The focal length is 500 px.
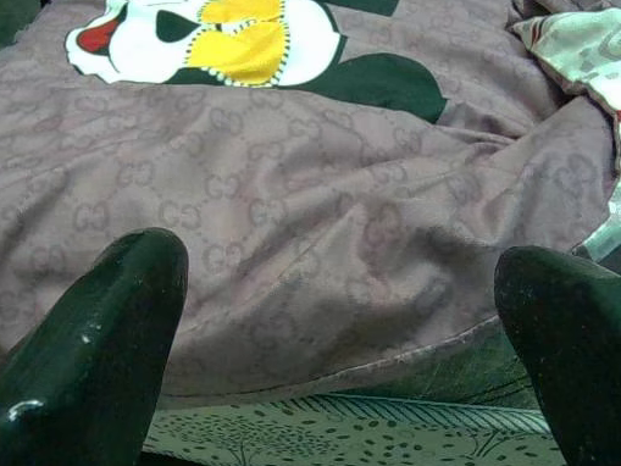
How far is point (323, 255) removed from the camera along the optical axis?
17.7 centimetres

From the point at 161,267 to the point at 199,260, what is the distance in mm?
98

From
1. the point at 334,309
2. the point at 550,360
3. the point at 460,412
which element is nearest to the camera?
the point at 550,360

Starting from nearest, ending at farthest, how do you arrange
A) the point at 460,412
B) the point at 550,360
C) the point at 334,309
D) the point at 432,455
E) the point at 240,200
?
the point at 550,360
the point at 334,309
the point at 240,200
the point at 460,412
the point at 432,455

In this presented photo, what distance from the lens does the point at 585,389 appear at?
7.3 centimetres

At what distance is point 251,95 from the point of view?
0.238 m

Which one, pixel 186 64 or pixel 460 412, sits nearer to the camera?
pixel 460 412

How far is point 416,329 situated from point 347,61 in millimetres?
192

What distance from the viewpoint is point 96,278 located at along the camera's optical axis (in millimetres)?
74

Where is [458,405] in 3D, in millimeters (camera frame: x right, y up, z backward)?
(74, -87, -251)

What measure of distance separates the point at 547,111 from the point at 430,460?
0.220 m

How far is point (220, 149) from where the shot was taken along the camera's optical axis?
0.706ft

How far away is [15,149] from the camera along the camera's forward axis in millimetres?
225

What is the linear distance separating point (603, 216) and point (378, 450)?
200 mm

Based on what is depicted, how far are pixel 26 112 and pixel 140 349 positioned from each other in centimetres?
22.5

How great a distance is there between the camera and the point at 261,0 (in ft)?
1.230

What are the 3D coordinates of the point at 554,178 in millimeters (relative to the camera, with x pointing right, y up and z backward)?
(86, 19, -174)

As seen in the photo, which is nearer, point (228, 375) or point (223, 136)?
point (228, 375)

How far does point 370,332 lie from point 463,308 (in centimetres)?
3.4

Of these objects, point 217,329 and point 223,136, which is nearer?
point 217,329

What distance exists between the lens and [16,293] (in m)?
0.195

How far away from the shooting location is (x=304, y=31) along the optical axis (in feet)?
1.100

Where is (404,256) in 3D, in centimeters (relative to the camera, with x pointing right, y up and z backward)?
(3.3, -0.8, -17.3)
